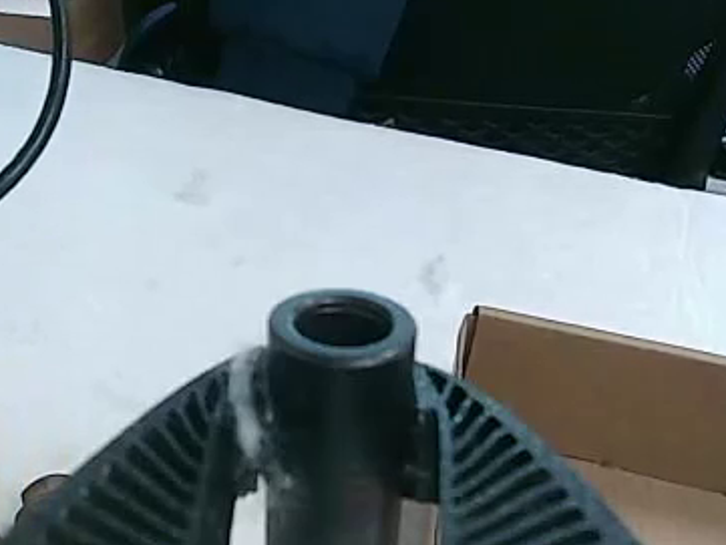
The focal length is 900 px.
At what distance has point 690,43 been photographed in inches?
26.72

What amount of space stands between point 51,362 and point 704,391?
20.8cm

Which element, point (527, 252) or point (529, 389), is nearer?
point (529, 389)

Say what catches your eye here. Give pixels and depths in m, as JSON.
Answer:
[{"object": "black sleeve", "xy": [340, 469], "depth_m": 0.120}]

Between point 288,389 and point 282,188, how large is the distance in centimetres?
30.4

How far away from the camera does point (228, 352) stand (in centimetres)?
31.9

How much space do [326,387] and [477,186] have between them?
0.336m

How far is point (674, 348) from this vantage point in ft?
0.886

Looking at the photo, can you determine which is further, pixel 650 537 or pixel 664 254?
pixel 664 254

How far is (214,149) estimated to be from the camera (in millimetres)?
435

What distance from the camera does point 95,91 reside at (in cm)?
46.6

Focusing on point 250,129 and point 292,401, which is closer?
point 292,401

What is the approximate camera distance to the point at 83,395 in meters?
0.293

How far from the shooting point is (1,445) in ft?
0.893

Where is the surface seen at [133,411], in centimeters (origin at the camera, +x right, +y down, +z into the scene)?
(-7.3, 4.4, 29.0)

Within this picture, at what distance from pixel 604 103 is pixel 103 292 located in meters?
0.510

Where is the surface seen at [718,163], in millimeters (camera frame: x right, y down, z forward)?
(322, -98, 817)

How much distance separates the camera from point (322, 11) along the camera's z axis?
0.506 meters
